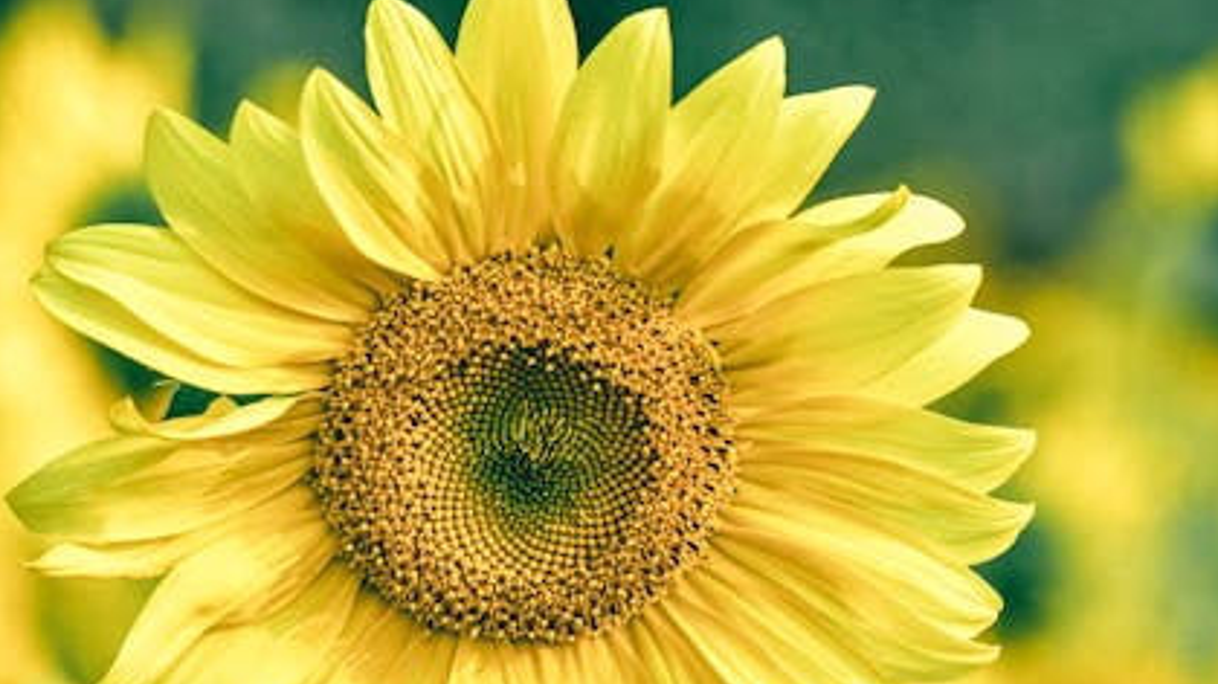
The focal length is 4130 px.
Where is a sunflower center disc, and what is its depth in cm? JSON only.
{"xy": [523, 447], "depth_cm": 78.9}
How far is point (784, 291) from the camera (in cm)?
74.6
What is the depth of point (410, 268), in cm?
75.7
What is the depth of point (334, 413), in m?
0.77
